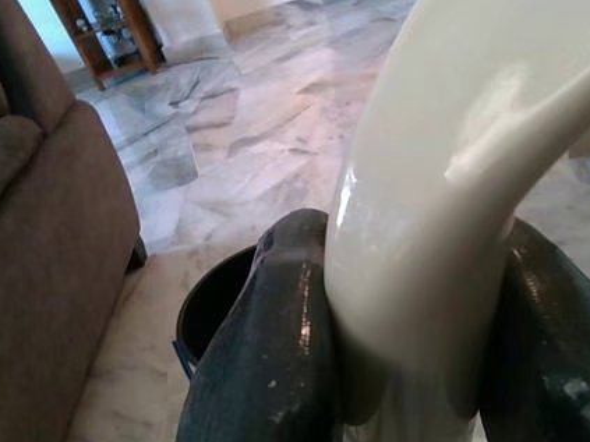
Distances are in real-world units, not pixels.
distance the spot at pixel (20,425) to the spot at pixel (402,338) = 991 millimeters
the spot at pixel (402,338)-the spot at pixel (20,425) closer to camera = the spot at pixel (402,338)
depth at the spot at pixel (487,335) = 67 millimeters
shallower of the spot at pixel (430,310) and the spot at pixel (57,318) = the spot at pixel (430,310)
dist the spot at pixel (487,335) to the spot at pixel (57,318) = 1064 millimeters
the spot at pixel (349,322) depth estimate = 64 millimeters
the spot at pixel (349,322) ↔ the spot at pixel (522,318) distance = 20 millimeters
